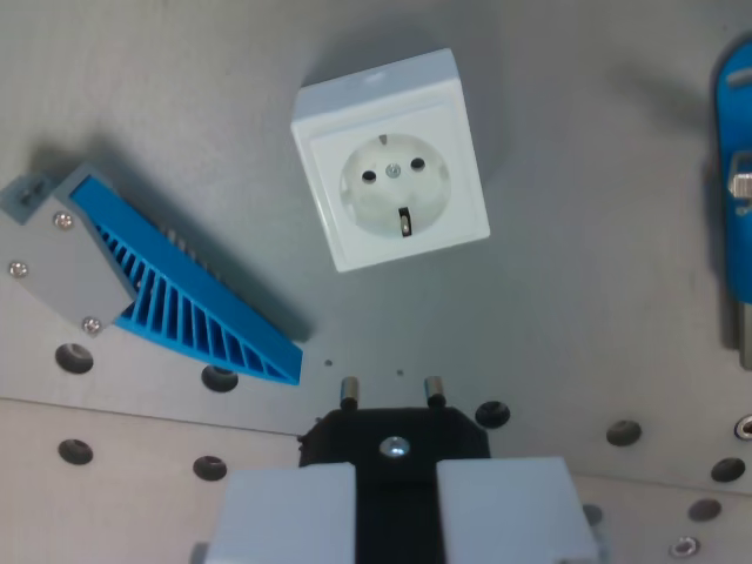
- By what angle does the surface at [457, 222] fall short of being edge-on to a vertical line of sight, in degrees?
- Approximately 89 degrees
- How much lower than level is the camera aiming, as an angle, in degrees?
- Approximately 62 degrees
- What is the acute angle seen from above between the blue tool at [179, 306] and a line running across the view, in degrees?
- Approximately 47 degrees
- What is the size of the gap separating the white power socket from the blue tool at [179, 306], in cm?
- Approximately 5.9 cm
